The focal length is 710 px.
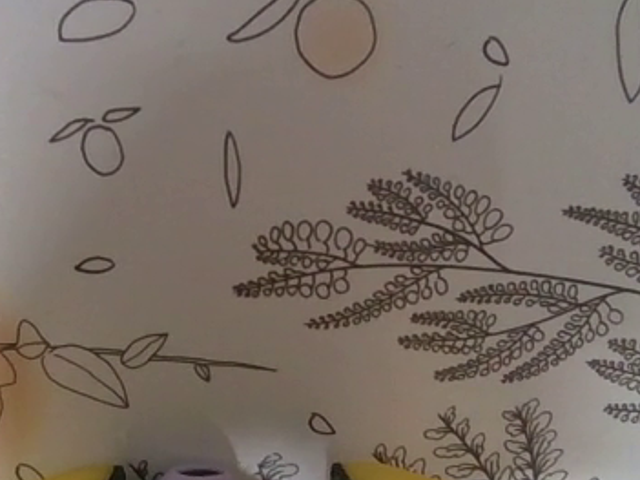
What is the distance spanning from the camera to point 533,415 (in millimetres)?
101

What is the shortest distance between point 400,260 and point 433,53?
2.4 cm

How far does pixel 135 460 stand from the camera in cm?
8.9

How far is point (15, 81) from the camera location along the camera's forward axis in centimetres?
7.2

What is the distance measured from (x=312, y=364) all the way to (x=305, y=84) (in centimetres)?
3.5

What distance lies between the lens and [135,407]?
8.7cm

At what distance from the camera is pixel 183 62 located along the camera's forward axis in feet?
0.247

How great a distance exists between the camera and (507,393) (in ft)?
0.323

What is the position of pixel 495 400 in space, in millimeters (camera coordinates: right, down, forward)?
(23, 21, 98)

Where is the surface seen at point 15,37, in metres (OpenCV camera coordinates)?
(-0.032, -0.021, 0.070)

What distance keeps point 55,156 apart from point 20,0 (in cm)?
1.7

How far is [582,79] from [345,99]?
28mm

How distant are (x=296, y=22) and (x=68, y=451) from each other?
0.193ft

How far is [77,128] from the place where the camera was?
7.5 cm

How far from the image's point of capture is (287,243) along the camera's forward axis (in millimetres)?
85

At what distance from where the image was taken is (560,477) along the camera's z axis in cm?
10.5

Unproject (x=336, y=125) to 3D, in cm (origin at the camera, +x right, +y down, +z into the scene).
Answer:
(0.2, -1.3, 8.1)

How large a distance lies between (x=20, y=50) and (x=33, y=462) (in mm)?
51
